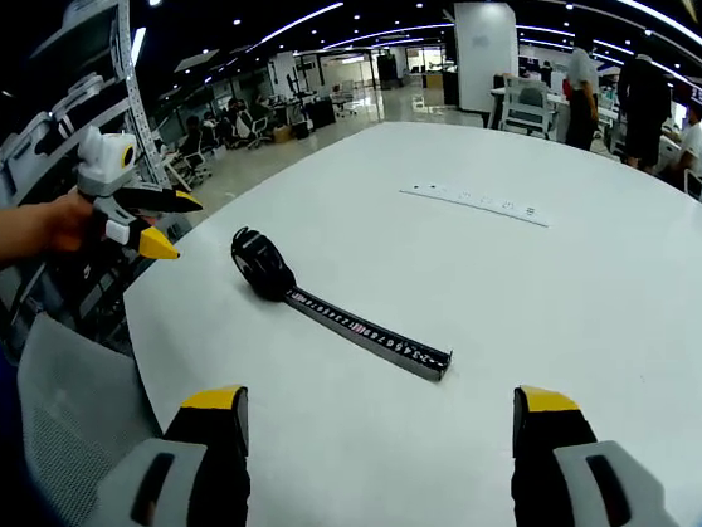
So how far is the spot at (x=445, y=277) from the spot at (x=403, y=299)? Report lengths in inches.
approx. 2.5 in
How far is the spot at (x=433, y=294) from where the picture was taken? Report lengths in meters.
approx. 0.308 m
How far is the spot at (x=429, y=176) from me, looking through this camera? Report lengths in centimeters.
approx. 55.6 cm
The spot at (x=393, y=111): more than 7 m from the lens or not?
no
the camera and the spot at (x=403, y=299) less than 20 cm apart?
no
